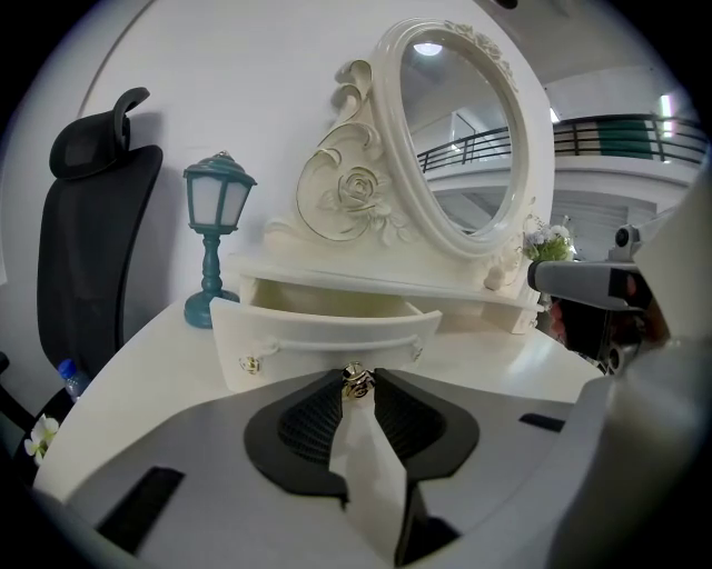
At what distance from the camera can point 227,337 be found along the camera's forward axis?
92mm

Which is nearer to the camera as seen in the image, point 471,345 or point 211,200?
point 211,200

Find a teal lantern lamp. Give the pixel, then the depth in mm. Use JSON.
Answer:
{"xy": [215, 240], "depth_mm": 152}

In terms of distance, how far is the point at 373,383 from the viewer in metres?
0.10

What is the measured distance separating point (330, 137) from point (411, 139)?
0.13 m

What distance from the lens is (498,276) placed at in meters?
0.31

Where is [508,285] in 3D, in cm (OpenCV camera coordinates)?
(49.0, 0.4, 42.2)

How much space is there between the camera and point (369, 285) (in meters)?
0.14

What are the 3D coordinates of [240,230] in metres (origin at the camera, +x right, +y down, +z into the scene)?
(-0.168, -0.079, 0.215)

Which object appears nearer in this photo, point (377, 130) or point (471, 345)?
point (377, 130)

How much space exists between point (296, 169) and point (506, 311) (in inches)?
21.48

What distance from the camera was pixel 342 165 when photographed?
215 mm

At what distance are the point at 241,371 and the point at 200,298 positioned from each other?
12.8cm

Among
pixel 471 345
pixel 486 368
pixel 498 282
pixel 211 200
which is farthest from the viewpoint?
pixel 498 282

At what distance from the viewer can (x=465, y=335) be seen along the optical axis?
28.5cm

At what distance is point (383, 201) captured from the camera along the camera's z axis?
252 mm

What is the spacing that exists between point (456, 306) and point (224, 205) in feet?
1.53

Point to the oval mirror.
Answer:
(461, 133)

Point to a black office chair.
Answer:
(83, 245)

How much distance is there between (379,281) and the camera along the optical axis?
14.1 centimetres

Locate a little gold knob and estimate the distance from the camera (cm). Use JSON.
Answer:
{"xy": [357, 382], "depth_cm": 10.0}
